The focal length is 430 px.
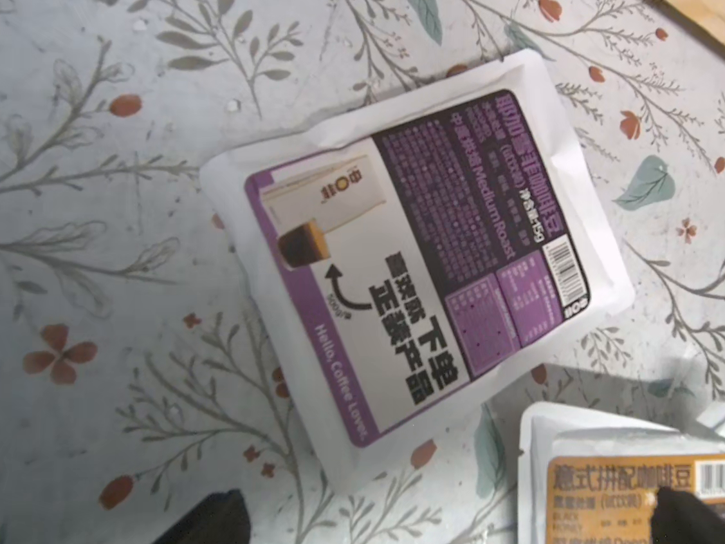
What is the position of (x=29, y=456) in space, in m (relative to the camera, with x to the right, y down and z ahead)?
(-0.079, 0.042, 0.124)

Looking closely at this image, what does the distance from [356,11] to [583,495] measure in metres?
0.17

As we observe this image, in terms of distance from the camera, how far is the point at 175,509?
127 millimetres

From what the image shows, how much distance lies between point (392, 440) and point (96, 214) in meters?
0.10

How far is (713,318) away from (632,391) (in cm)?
5.3

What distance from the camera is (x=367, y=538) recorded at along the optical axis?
13.4cm

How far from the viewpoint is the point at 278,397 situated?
0.439ft

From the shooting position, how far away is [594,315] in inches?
5.69

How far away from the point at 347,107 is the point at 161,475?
0.371 ft

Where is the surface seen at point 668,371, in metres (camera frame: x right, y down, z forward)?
(0.123, 0.038, 0.155)

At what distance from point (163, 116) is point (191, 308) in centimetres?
5.2

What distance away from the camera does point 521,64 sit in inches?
5.83

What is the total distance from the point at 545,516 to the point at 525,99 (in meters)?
0.13

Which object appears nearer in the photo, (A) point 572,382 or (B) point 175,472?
(B) point 175,472

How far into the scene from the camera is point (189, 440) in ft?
0.42

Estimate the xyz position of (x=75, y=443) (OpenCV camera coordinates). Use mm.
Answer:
(-70, 41, 126)

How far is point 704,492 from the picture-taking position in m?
0.13

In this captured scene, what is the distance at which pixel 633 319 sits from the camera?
0.15 m

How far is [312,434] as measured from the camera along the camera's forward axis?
12.9 centimetres
